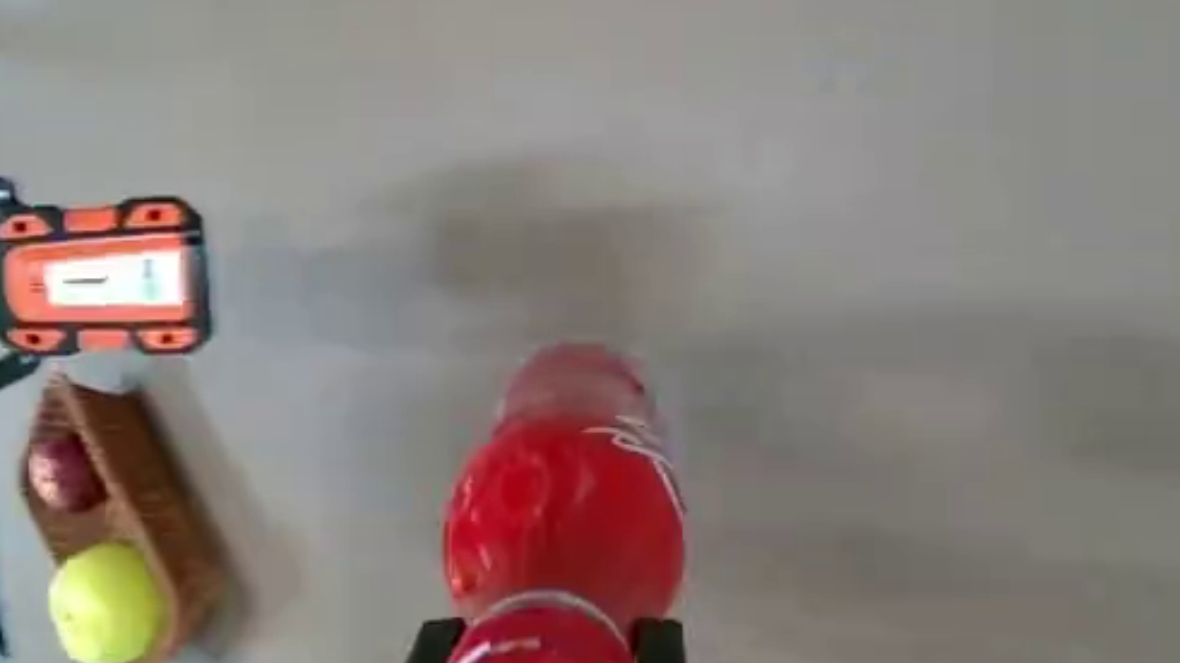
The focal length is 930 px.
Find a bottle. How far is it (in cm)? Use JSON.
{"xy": [565, 539], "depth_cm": 16.1}
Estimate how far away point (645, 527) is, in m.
0.172
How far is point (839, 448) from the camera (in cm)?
46.4
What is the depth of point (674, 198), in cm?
50.5
